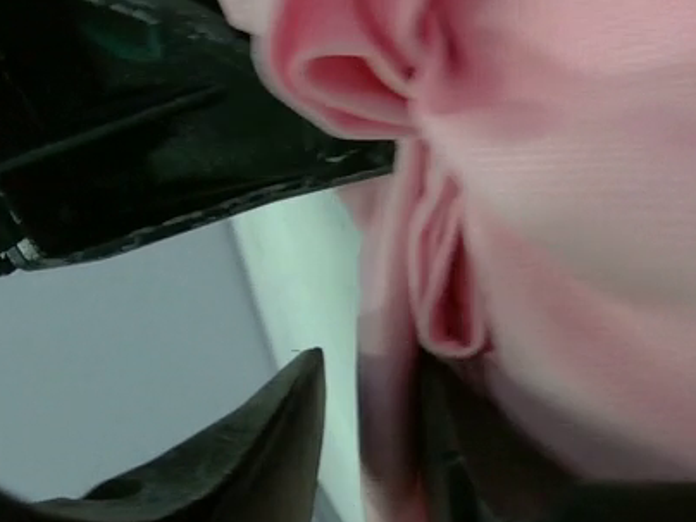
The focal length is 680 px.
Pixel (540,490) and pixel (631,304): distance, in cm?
Roughly 2.6 cm

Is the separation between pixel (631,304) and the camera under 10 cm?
Yes

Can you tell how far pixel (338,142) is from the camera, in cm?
Roughly 12.8 cm

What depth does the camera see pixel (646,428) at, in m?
Roughly 0.087 m

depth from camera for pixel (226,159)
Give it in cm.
Roughly 13.7 cm

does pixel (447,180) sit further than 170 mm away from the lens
No

